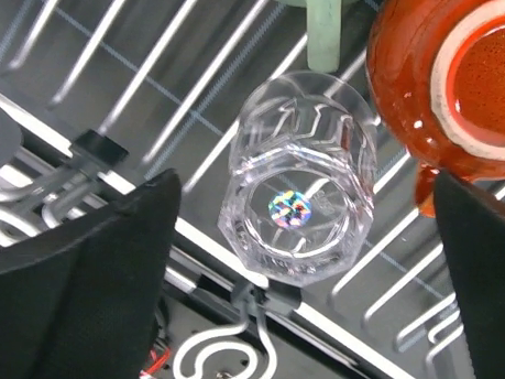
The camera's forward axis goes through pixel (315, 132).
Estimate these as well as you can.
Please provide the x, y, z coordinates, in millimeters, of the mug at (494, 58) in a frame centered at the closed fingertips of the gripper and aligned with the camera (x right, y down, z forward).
(55, -40, -24)
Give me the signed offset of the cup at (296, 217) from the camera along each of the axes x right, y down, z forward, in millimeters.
(-6, 27, 135)
